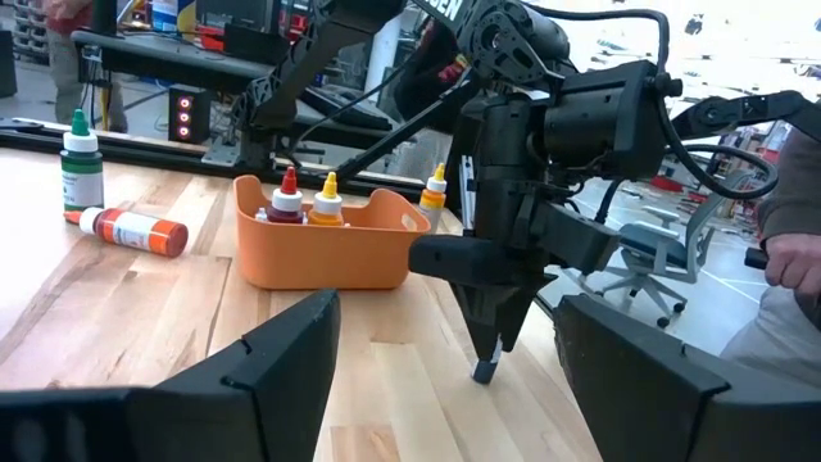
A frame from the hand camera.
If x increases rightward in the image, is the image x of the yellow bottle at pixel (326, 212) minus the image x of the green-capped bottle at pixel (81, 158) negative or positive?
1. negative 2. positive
2
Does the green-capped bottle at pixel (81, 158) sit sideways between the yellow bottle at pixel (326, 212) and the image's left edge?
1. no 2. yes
2
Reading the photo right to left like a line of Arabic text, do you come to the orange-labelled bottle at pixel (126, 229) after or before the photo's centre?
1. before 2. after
2
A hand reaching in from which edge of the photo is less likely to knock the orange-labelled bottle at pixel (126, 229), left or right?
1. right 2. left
1
